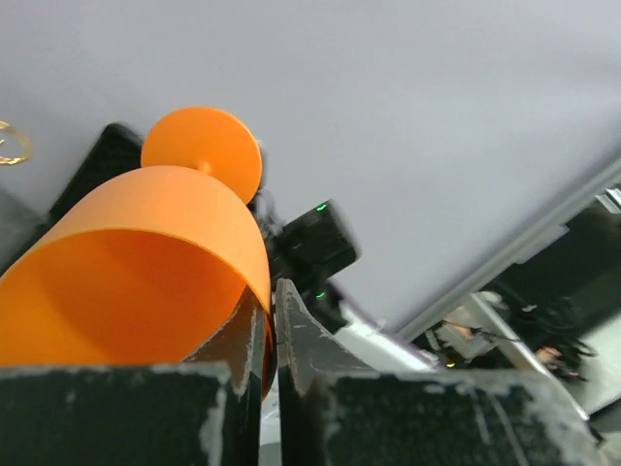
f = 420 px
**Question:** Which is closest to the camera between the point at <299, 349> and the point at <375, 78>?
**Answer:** the point at <299, 349>

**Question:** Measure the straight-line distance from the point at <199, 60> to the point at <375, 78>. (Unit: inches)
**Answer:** 11.7 in

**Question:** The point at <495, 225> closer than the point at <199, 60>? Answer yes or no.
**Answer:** no

